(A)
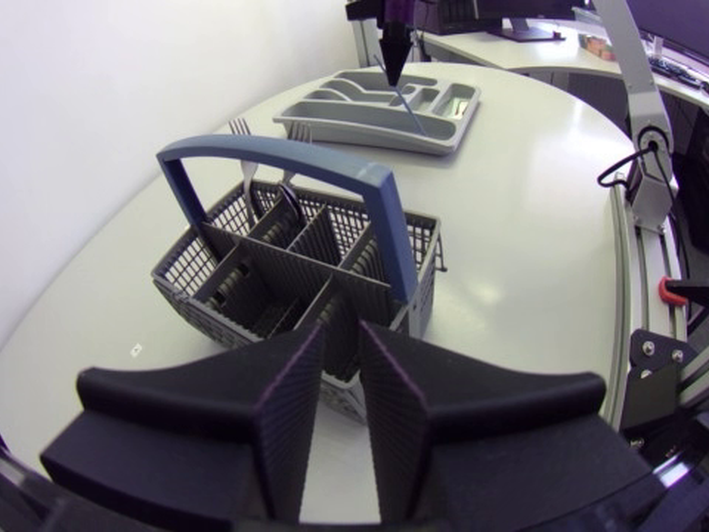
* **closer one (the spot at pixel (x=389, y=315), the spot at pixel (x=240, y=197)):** the spot at pixel (x=389, y=315)
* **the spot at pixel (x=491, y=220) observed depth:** 40.6 cm
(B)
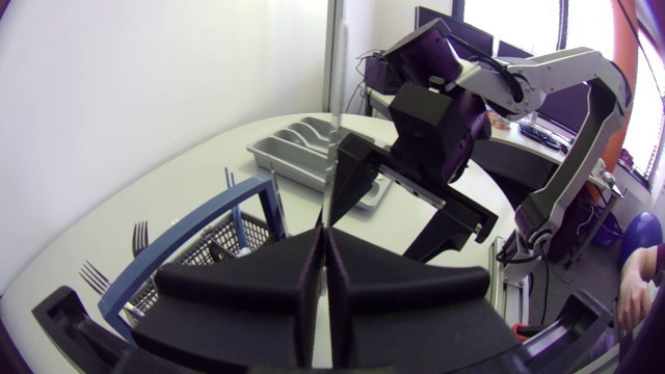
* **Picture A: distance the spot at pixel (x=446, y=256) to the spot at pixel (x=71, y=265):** 69.8 cm
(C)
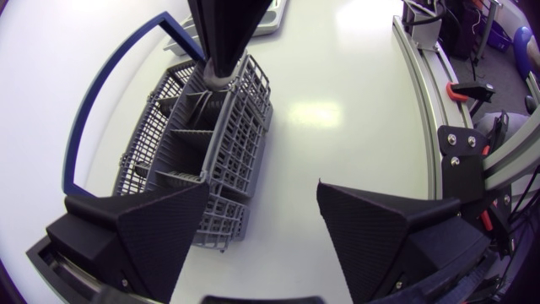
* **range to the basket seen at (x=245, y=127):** 22.0 cm
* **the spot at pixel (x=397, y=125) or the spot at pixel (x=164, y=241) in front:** the spot at pixel (x=164, y=241)
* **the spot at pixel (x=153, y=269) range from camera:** 4.6 cm
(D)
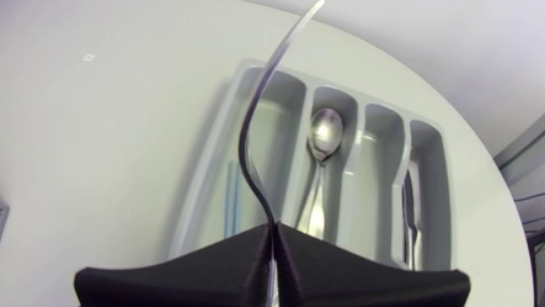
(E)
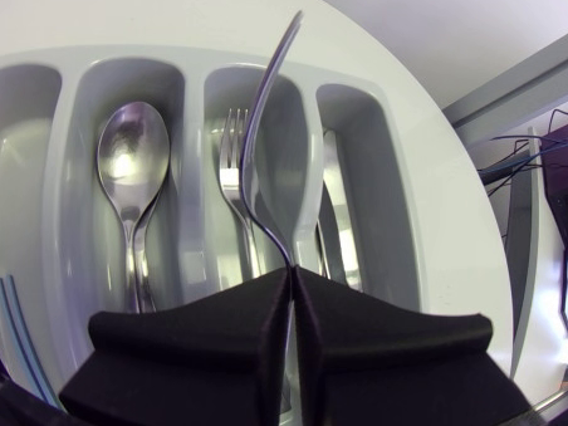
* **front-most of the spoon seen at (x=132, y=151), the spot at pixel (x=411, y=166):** the spoon seen at (x=132, y=151)
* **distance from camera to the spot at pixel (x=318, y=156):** 15.4 cm
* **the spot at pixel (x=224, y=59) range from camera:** 13.5 cm
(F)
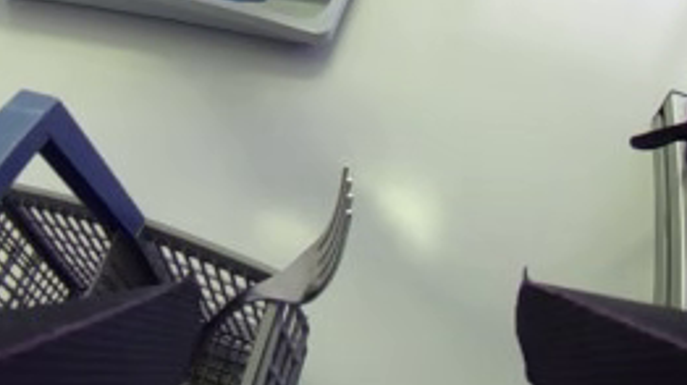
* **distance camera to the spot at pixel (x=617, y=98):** 44.3 cm
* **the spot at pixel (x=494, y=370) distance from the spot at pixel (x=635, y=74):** 29.0 cm
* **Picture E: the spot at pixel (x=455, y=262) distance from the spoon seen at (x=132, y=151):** 30.9 cm
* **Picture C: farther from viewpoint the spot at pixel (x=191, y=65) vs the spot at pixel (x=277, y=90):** the spot at pixel (x=277, y=90)
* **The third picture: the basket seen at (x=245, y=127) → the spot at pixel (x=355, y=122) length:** 15.5 cm
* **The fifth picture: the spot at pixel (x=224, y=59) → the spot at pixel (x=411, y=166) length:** 21.3 cm
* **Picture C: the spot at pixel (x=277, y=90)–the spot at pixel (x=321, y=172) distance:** 16.1 cm
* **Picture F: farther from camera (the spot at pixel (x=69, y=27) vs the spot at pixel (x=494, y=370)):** the spot at pixel (x=69, y=27)
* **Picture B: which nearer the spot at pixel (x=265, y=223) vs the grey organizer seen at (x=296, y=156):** the spot at pixel (x=265, y=223)
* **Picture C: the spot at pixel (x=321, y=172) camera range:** 23.6 cm
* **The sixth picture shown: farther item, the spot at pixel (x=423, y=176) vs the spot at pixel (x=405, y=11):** the spot at pixel (x=405, y=11)
